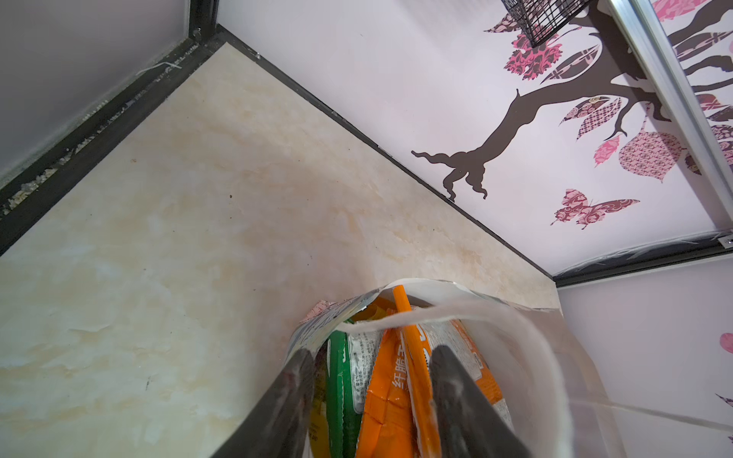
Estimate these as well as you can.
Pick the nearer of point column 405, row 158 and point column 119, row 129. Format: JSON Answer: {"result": "point column 119, row 129"}
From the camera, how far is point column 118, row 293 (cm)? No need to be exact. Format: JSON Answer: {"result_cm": 25}
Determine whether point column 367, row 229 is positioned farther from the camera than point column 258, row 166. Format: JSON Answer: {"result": true}
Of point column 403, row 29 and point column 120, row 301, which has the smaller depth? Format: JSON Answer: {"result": "point column 120, row 301"}
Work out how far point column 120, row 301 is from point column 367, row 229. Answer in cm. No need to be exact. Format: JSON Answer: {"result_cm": 33}
